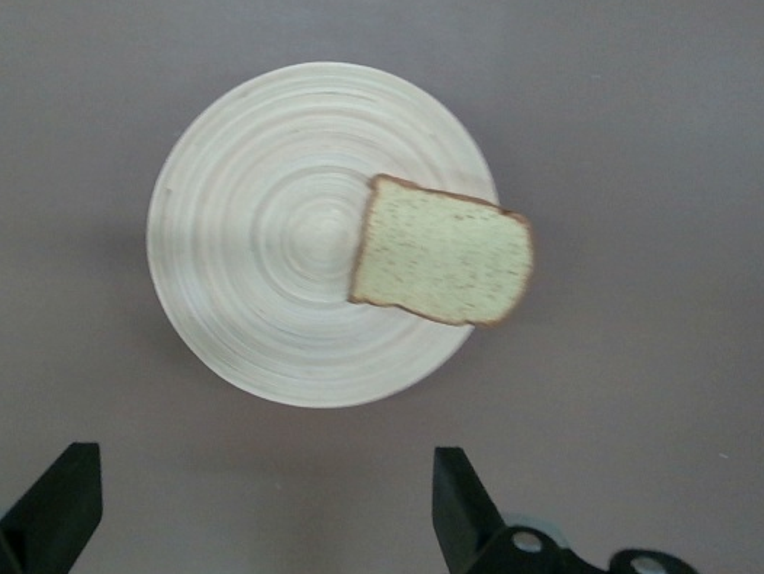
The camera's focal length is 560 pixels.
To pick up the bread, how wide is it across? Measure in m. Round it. 0.14
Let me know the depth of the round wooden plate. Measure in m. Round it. 0.50
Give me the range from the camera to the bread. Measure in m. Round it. 0.47
